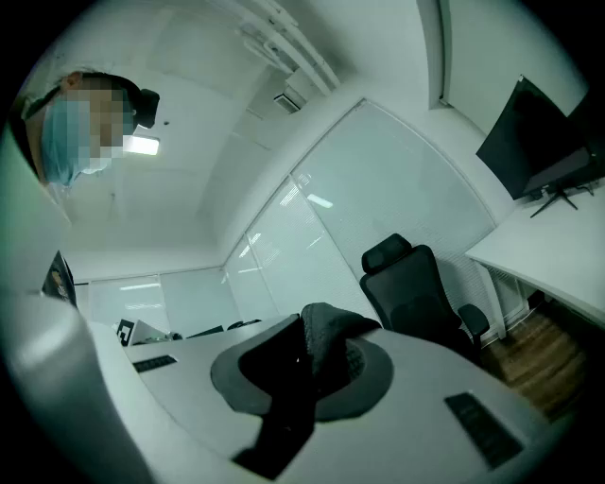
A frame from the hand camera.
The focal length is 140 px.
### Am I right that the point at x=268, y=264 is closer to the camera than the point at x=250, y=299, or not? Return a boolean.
true

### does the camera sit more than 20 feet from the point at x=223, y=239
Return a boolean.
false

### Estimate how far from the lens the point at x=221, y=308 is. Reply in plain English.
Its depth is about 8.3 feet.

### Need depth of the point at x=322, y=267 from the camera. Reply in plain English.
Somewhere near 4.7 feet.

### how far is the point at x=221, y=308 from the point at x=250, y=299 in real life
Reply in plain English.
Somewhere around 2.7 feet.

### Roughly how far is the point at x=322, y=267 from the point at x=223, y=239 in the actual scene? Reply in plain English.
roughly 8.3 feet

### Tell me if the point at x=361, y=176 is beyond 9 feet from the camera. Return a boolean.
false

